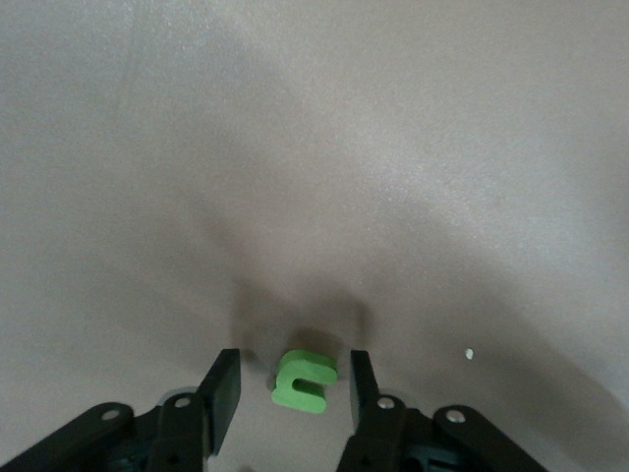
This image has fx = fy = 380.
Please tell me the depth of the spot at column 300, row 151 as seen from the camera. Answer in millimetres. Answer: Roughly 141mm.
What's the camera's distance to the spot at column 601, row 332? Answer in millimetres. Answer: Maybe 167mm.
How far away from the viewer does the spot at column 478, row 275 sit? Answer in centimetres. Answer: It's 15.7cm away.
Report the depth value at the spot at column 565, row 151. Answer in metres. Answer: Around 0.147m.
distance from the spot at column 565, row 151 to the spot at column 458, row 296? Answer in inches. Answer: Straight line: 2.8in.
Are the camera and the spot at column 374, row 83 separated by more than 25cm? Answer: no
